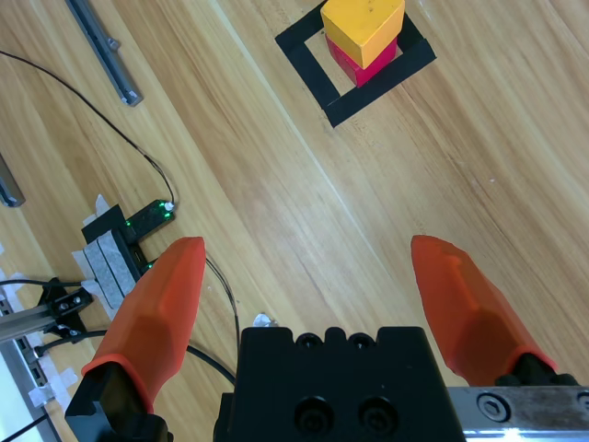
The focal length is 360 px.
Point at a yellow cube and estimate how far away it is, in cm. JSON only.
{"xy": [363, 27], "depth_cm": 23.6}
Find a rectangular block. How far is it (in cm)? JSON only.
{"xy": [359, 75], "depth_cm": 29.2}
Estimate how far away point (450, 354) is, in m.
0.11
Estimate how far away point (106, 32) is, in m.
0.37
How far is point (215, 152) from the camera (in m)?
0.35
